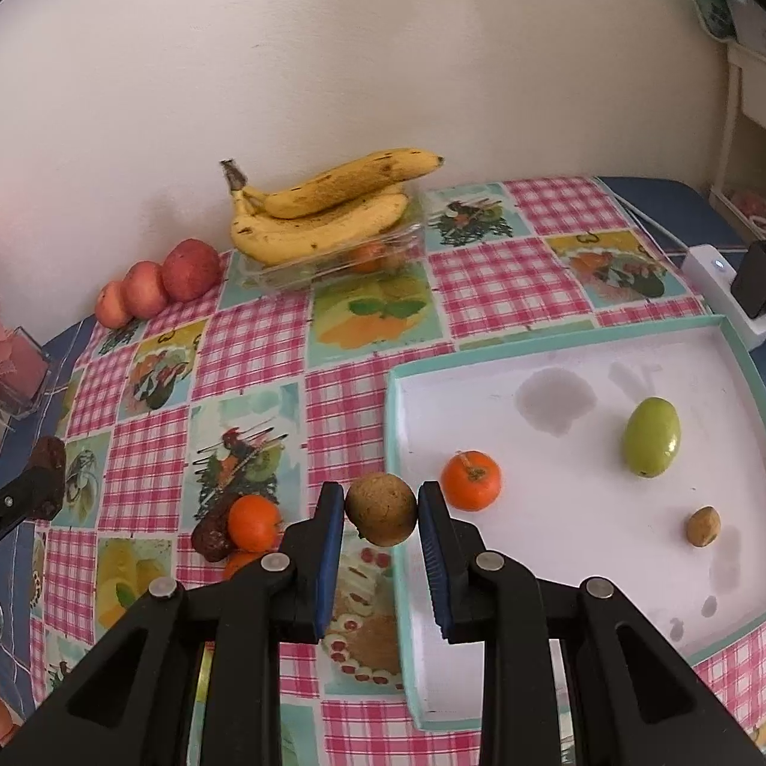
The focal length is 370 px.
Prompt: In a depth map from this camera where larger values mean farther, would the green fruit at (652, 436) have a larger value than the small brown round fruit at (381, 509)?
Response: yes

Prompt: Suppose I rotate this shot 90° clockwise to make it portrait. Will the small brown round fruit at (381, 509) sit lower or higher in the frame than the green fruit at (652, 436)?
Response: higher

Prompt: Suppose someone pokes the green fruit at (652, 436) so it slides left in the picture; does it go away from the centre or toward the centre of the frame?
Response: toward the centre

